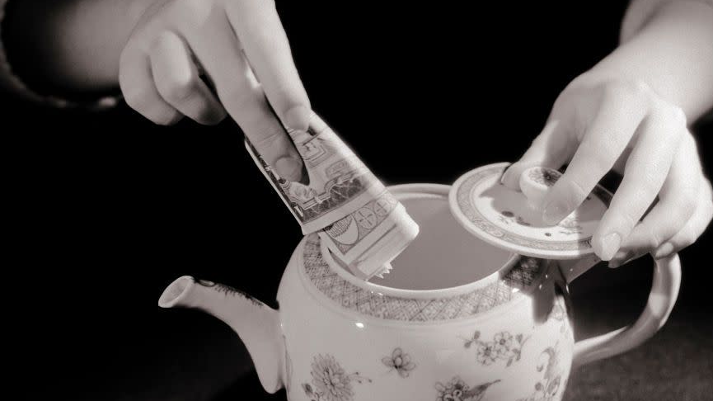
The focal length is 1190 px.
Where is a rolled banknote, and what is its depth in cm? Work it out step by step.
Position in the image: (342, 201)
Edge pixels: (288, 129), (392, 259)
Size in the image = √((392 − 288)² + (259 − 129)²) = 166 px
Real size ≈ 7.1 cm
Distance from the camera = focal length × real size / size in the image = 1190 × 7.1 / 166 = 50.9 cm
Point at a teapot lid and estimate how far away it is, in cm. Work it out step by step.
Position in the image: (524, 213)
Edge pixels: (448, 195), (595, 230)
Size in the image = √((595 − 448)² + (230 − 195)²) = 151 px
Real size ≈ 6.6 cm
Distance from the camera = focal length × real size / size in the image = 1190 × 6.6 / 151 = 52.0 cm
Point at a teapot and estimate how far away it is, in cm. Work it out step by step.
Position in the image: (424, 353)
Edge pixels: (163, 307), (665, 319)
Size in the image = √((665 − 163)² + (319 − 307)²) = 502 px
Real size ≈ 21.9 cm
Distance from the camera = focal length × real size / size in the image = 1190 × 21.9 / 502 = 51.9 cm
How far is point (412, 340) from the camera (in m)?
0.494
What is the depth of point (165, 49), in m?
0.481
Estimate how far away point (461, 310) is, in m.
0.499
